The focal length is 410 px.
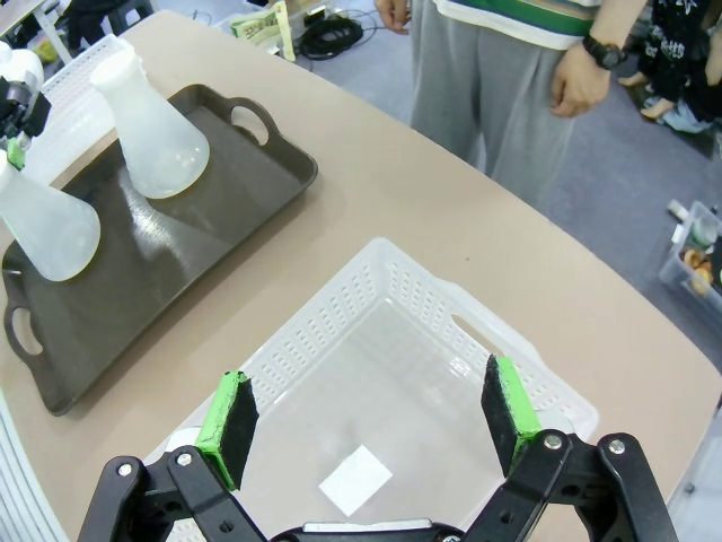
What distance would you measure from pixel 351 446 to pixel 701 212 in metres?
1.639

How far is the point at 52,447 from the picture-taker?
0.327 m

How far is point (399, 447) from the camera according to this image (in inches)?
12.36

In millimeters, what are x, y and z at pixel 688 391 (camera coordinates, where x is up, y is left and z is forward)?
(-108, -319, 300)

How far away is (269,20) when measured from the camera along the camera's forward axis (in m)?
1.647

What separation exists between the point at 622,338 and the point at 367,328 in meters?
0.244

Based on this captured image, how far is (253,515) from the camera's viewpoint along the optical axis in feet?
0.978

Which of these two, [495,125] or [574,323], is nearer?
[574,323]

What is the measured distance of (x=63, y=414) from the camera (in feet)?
1.022

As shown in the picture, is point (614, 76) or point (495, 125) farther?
point (614, 76)

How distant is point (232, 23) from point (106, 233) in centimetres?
167.2

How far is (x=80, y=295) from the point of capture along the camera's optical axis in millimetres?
397

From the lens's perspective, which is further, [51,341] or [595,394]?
[51,341]

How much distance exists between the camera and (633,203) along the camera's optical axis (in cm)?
136.1

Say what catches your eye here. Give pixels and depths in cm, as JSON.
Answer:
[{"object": "white basket", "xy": [337, 328], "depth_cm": 34.5}]

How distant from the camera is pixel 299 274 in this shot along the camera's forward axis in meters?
0.390

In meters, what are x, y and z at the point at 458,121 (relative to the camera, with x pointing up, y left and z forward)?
(0.338, -0.203, 0.813)

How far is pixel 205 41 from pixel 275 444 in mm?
660
